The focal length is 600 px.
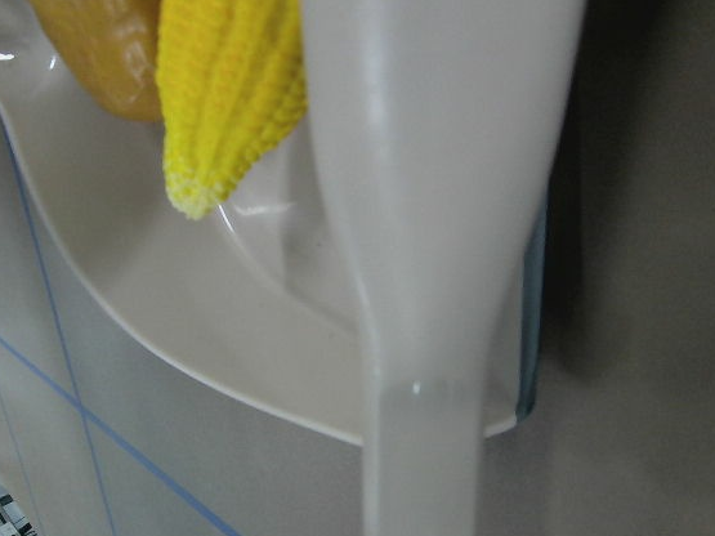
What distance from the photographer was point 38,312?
57.9cm

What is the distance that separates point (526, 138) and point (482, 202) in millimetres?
12

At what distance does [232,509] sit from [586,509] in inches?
9.87

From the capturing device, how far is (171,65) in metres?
0.132

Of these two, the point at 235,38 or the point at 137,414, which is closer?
the point at 235,38

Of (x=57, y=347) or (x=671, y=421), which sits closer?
(x=671, y=421)

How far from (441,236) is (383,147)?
1.6 centimetres

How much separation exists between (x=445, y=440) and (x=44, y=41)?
200 mm

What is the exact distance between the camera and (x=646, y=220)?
0.137m

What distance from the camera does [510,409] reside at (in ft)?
0.530

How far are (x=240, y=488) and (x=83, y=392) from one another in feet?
0.867

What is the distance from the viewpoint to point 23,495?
101.2 cm

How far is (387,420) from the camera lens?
104mm

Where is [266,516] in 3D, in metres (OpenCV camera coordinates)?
(-0.051, 0.138, 0.332)

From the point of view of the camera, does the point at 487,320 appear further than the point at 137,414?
No

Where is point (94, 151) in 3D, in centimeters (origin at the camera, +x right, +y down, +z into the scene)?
(-10.0, -4.4, 22.7)

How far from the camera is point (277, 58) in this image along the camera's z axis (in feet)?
0.410

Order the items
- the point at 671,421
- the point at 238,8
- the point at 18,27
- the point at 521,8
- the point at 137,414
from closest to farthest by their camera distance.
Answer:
the point at 521,8 < the point at 238,8 < the point at 671,421 < the point at 18,27 < the point at 137,414

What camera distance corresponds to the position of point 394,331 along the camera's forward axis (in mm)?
101

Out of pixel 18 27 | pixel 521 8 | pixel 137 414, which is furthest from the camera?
pixel 137 414

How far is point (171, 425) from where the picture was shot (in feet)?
1.308

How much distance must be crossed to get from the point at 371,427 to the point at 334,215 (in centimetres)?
3.8

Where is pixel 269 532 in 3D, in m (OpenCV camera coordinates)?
(-0.049, 0.148, 0.335)
